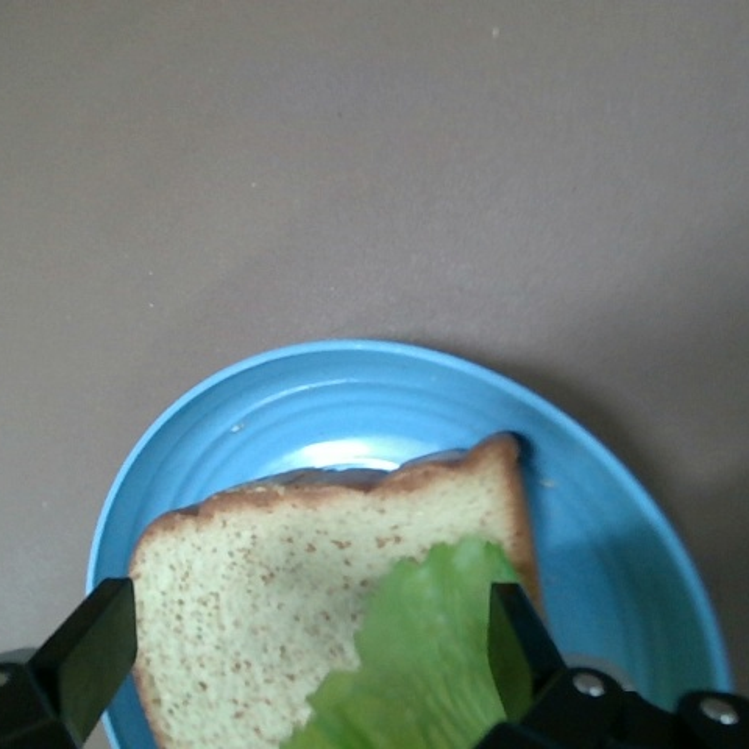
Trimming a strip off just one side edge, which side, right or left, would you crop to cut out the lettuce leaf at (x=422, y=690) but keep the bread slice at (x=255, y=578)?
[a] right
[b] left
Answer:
a
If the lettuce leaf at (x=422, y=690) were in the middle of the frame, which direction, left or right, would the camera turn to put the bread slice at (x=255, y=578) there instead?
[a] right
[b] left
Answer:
b
